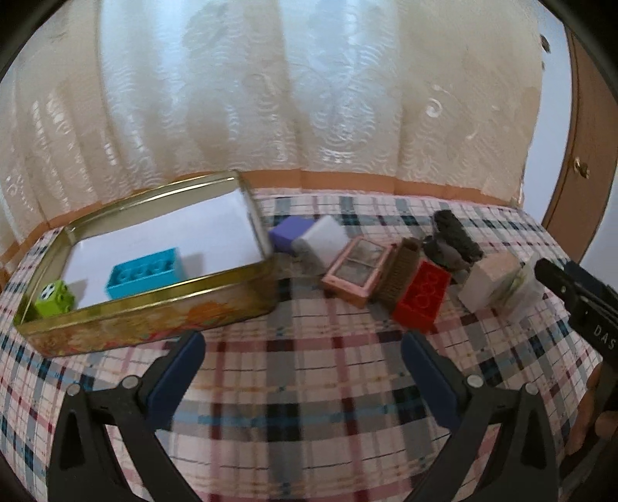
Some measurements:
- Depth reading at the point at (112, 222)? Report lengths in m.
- 0.257 meters
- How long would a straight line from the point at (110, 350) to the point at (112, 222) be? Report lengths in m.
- 0.208 meters
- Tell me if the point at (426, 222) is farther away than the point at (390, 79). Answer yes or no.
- Yes
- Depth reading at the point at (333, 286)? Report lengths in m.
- 0.193 meters
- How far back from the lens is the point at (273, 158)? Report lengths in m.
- 0.304 meters
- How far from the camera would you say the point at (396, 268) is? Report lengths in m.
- 0.207 meters
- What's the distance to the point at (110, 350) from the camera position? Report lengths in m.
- 0.142 meters
